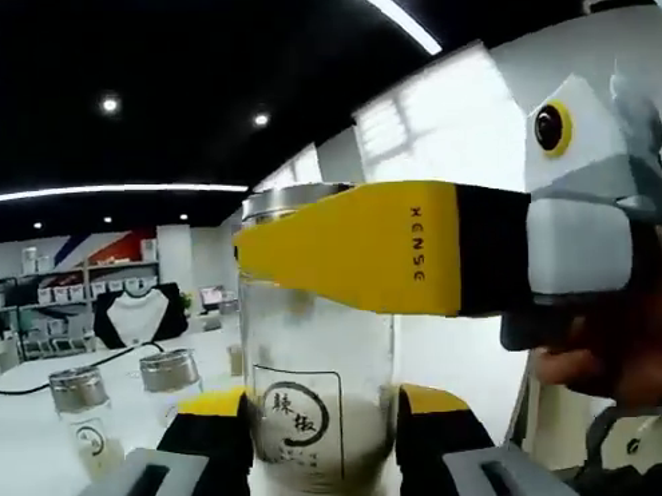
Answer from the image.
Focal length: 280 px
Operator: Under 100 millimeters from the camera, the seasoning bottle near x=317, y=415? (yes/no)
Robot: yes
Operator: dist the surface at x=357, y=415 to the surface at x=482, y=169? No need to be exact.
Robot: Around 2414 millimeters, point to point.
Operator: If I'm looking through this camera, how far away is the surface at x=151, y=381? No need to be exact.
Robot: Somewhere near 149 millimeters.
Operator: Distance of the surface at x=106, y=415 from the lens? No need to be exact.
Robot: About 112 millimeters from the camera.
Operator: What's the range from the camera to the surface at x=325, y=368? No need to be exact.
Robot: Estimated at 72 millimeters.
